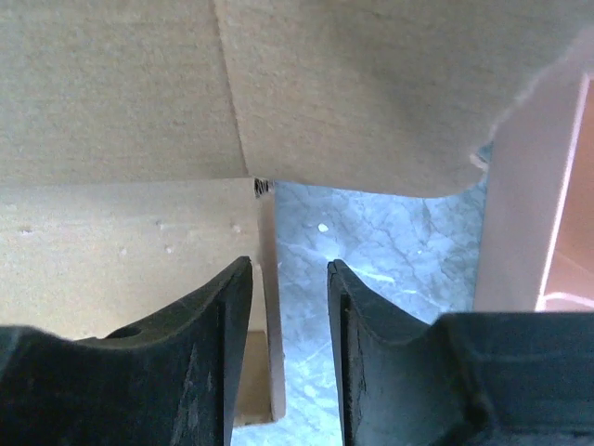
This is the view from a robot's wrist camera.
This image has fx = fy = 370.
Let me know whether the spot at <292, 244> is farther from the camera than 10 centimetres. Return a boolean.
true
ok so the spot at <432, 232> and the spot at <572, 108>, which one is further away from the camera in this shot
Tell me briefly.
Probably the spot at <432, 232>.
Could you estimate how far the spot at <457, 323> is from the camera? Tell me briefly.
Roughly 3.8 centimetres.
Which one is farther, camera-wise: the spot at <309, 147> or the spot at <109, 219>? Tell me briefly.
The spot at <109, 219> sits farther back.
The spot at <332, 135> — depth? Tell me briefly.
Approximately 8.4 centimetres.
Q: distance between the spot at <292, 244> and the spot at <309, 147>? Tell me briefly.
Straight line: 8.3 centimetres.
